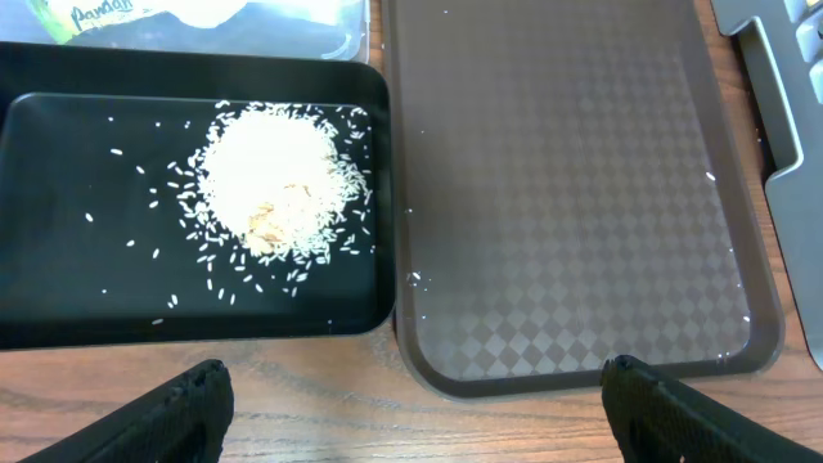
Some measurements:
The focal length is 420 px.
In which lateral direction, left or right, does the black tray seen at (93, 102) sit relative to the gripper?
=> left
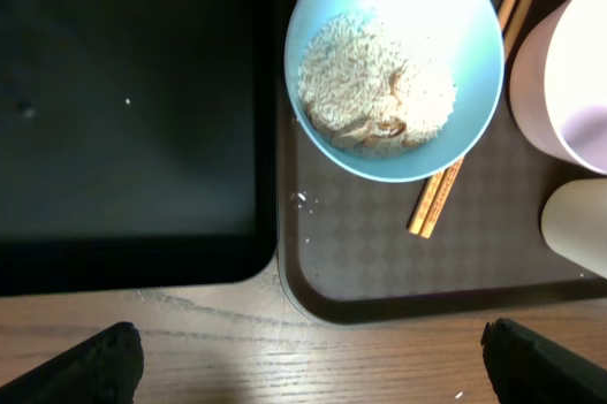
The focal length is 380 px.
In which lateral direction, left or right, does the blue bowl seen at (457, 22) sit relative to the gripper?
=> right
